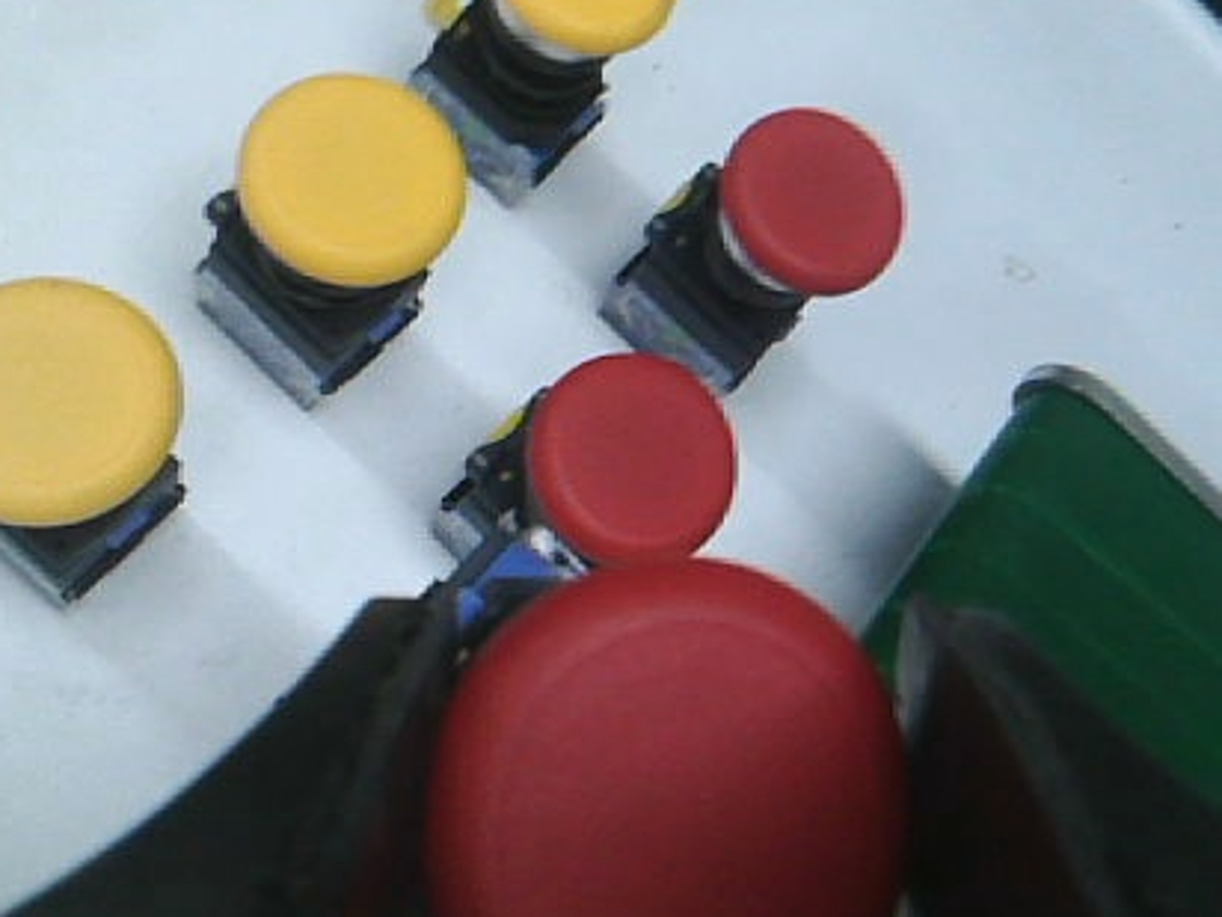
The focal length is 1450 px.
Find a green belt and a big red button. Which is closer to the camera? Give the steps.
Green belt: pixel (1211, 701), depth ≈ 28.2 cm
Big red button: pixel (665, 814), depth ≈ 10.5 cm
Comparison: 10.5 < 28.2
Closer: big red button
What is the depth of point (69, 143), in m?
0.30
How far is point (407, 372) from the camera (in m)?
0.32
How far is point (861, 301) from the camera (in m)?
0.36
